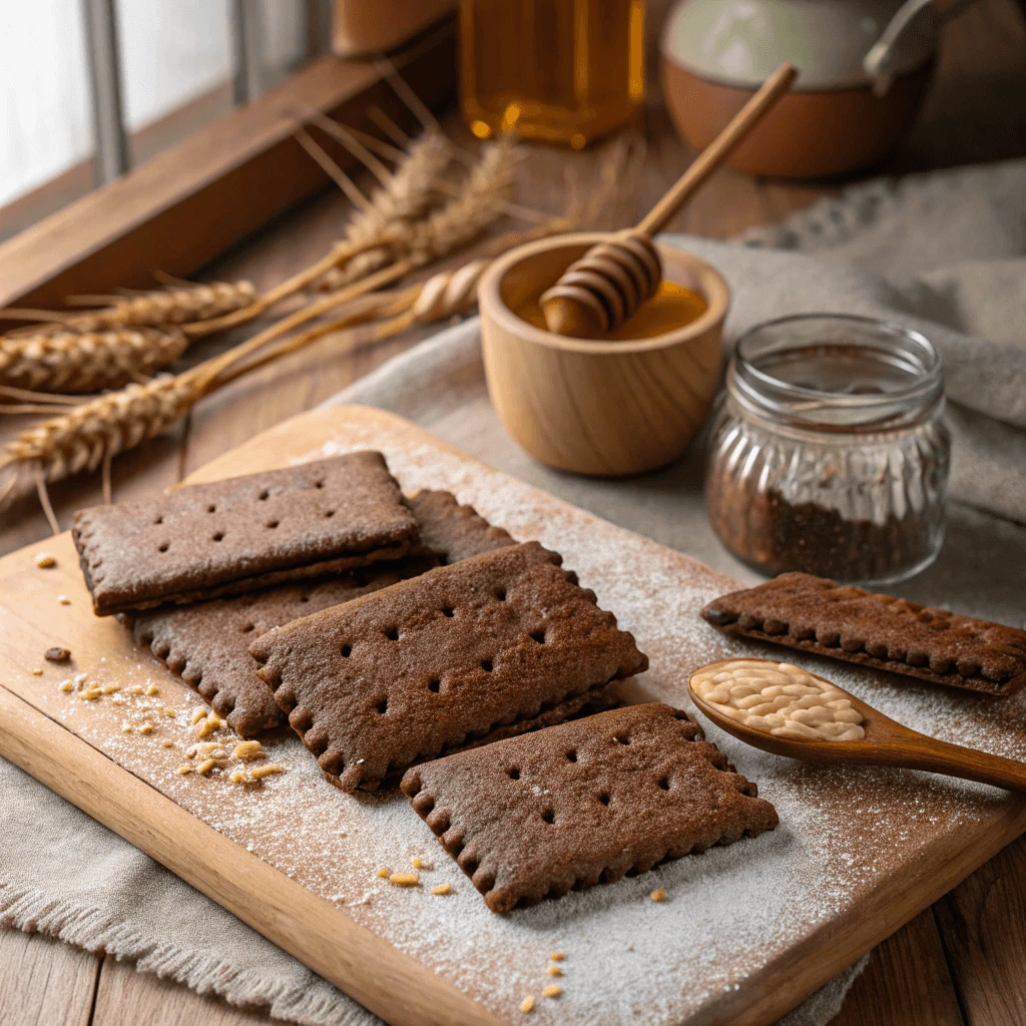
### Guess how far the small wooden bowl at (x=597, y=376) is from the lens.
597 millimeters

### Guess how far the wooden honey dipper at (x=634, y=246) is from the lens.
611 millimeters

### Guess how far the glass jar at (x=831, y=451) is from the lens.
570 millimeters

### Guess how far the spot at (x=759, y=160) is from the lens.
812 millimeters

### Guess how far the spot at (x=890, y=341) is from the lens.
603 millimeters

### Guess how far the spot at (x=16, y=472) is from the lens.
633 millimeters

